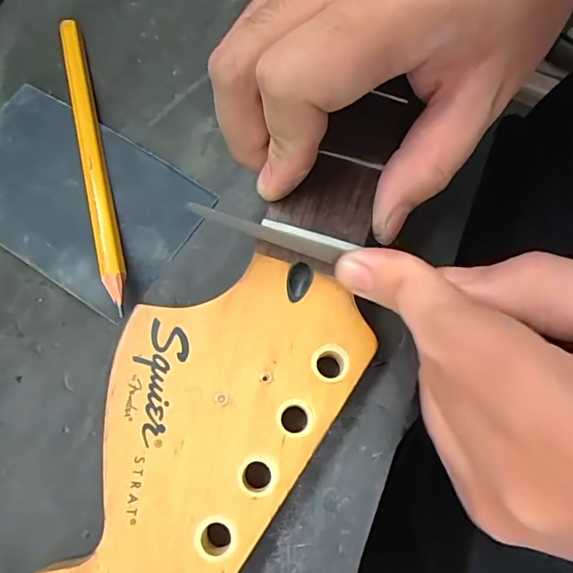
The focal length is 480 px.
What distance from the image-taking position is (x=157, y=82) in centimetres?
23.5

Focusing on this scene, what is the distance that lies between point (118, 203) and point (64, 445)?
0.101m

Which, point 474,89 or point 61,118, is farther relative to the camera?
point 61,118

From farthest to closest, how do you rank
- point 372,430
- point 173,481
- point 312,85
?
1. point 372,430
2. point 173,481
3. point 312,85

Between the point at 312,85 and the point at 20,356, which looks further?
the point at 20,356

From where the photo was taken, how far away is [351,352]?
182 mm

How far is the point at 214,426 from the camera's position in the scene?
0.570 feet

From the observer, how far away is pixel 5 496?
0.180m

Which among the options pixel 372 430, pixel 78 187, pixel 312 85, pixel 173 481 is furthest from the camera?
pixel 78 187

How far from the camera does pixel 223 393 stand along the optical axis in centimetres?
17.7

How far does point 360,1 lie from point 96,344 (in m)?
0.159

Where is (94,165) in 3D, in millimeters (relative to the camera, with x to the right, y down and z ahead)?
(-84, -52, 208)

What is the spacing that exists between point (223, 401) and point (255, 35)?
127mm

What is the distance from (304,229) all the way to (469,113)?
0.073m

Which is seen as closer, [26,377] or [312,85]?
[312,85]

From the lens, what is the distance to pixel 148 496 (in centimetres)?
16.6

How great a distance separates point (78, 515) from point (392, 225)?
16.1cm

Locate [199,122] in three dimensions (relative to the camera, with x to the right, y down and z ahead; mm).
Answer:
(-41, -78, 229)

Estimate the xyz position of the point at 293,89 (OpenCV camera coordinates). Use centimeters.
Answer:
(0.2, -6.0, 14.5)

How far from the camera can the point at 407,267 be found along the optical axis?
158 mm

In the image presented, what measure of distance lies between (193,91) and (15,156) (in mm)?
87

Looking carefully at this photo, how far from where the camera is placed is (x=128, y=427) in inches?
6.79

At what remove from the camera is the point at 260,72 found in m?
0.149
